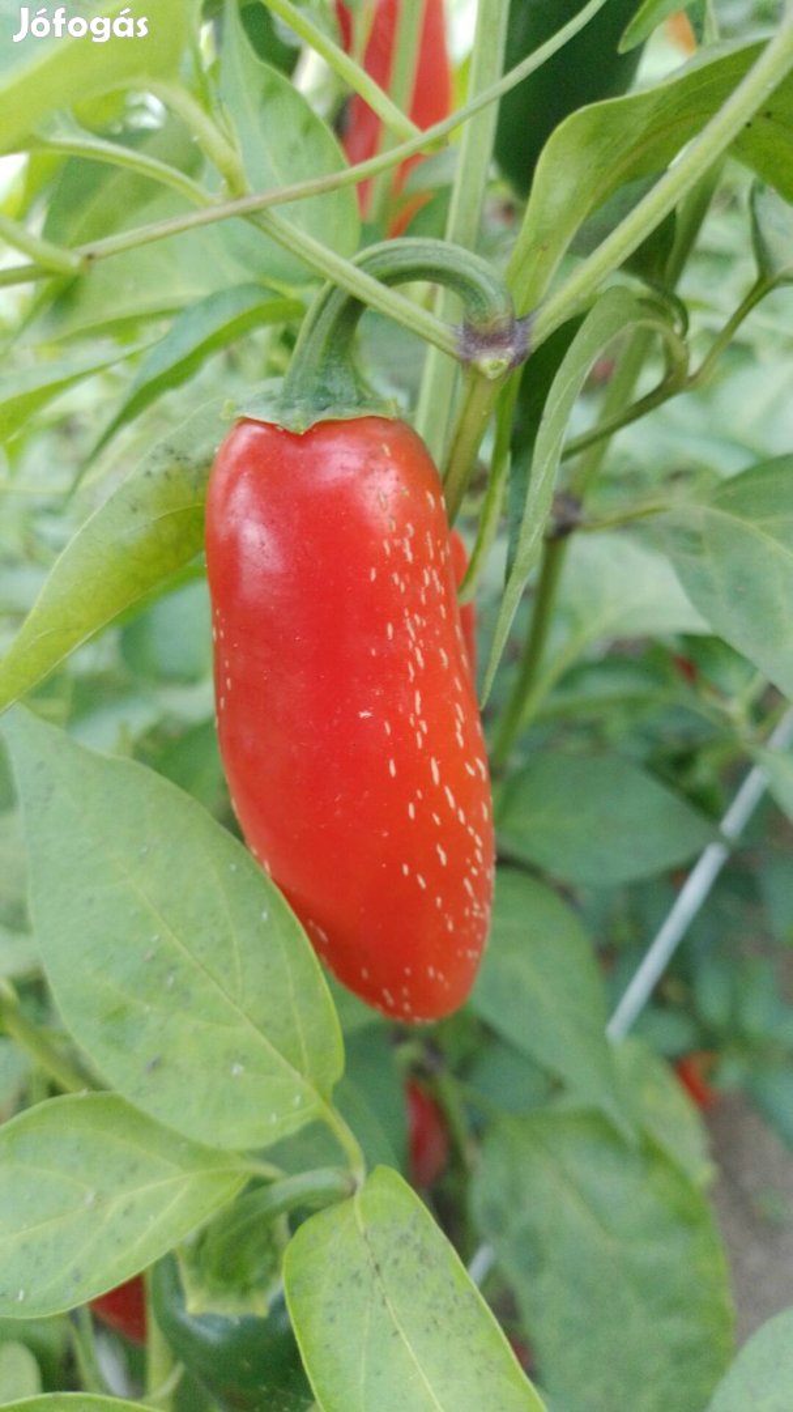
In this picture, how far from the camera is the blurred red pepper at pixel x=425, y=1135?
459 mm

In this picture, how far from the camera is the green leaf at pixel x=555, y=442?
225 mm

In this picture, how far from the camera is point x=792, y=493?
272 mm

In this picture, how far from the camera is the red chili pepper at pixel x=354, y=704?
249 mm

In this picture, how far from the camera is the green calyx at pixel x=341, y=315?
251 mm

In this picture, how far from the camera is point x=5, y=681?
240 mm

